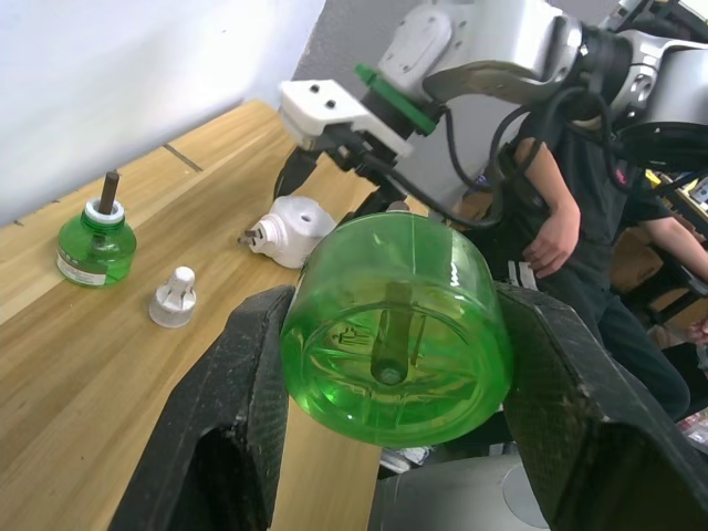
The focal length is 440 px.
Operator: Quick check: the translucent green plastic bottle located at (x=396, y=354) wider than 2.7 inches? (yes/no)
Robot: no
